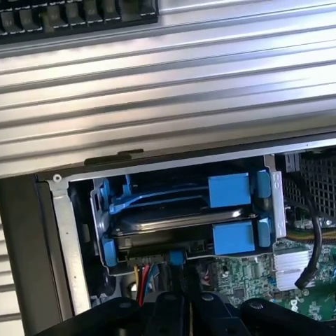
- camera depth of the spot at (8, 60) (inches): 12.6
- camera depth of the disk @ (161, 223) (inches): 7.4
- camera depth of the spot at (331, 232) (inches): 9.6
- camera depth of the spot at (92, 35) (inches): 12.5
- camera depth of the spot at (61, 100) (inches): 12.9
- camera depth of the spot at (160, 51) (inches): 12.8
